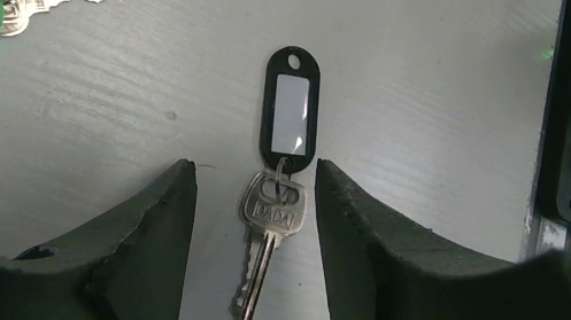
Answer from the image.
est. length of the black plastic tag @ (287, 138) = 4.9 cm
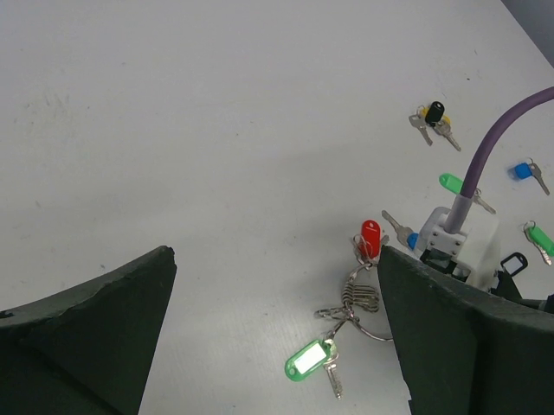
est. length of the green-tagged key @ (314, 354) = 4.9 cm
